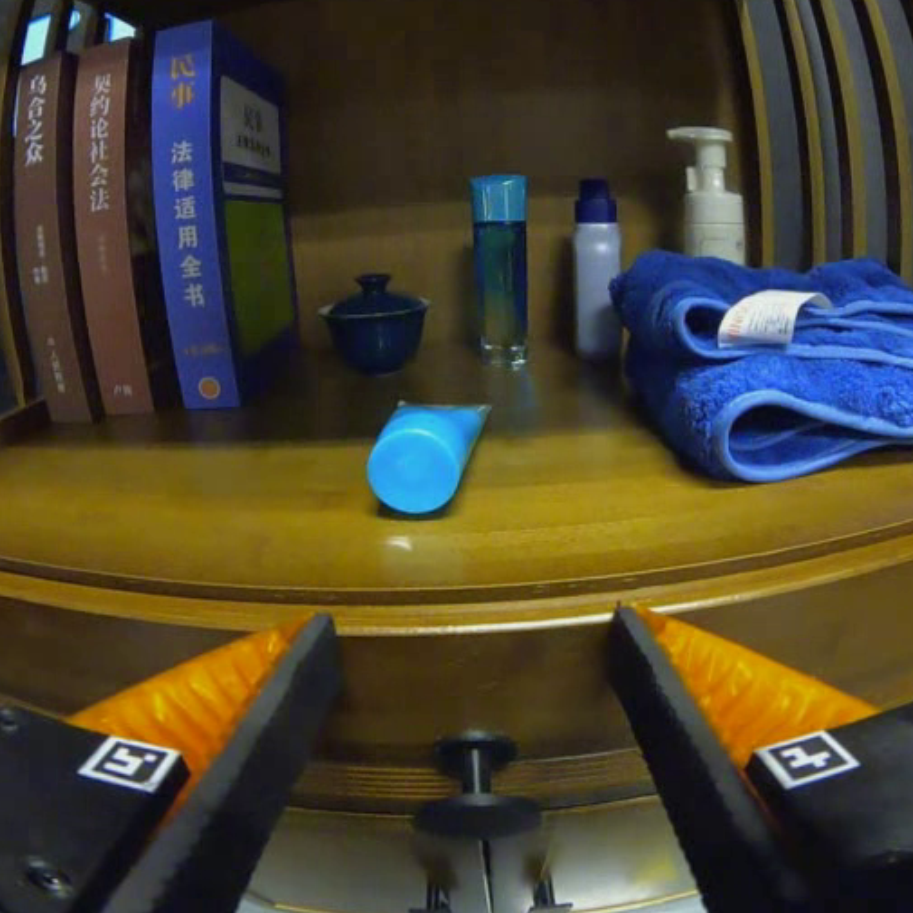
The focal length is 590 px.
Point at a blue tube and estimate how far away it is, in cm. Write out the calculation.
Pixel: (427, 456)
Edges: (378, 435), (465, 470)
Apparent size = √((465 - 378)² + (470 - 435)²) = 94 px
True size ≈ 3.1 cm
Distance from the camera = focal length × true size / apparent size = 590 × 3.1 / 94 = 19.5 cm
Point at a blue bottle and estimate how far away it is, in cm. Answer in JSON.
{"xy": [498, 264], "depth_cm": 38.7}
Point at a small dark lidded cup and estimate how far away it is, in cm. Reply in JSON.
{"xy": [376, 322], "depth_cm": 36.8}
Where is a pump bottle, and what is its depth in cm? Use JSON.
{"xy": [709, 192], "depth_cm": 38.4}
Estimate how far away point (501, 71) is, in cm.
43.3
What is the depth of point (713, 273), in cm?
27.0
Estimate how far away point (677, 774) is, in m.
0.08
